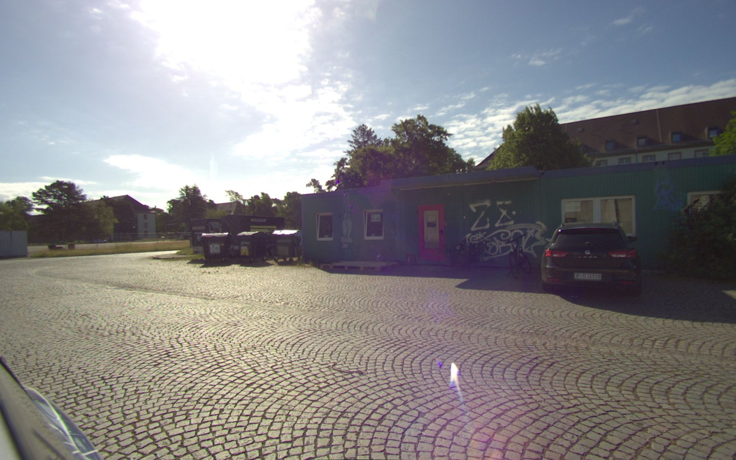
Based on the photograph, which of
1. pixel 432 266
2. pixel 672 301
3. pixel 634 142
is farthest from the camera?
pixel 634 142

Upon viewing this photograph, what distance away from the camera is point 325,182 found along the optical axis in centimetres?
4005

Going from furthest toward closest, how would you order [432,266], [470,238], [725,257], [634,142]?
[634,142] > [432,266] > [470,238] > [725,257]

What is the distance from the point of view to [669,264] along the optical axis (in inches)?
401

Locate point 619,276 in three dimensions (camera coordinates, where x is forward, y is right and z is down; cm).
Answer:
(671, 452, 81)

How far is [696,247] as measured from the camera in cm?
946

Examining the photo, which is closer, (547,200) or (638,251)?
(638,251)

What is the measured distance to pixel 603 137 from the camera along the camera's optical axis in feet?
203

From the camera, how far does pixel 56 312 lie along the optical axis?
7434 millimetres

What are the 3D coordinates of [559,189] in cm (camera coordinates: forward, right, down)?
(1169, 604, -117)

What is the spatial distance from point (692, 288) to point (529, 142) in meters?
29.5

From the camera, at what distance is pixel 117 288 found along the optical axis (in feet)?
39.6

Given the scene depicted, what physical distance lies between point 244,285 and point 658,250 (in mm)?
11117

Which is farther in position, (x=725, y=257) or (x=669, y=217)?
(x=669, y=217)

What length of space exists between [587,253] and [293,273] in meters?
8.80

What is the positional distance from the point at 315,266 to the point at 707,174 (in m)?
12.4

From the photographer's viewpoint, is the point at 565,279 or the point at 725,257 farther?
the point at 725,257

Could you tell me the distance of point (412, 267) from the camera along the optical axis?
528 inches

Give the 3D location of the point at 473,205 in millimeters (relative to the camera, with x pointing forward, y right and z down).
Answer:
(13051, 3782, -769)

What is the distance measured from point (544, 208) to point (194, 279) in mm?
11583

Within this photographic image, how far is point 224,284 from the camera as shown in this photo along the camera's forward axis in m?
11.5

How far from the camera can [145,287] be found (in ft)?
38.5

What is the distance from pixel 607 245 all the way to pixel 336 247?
421 inches
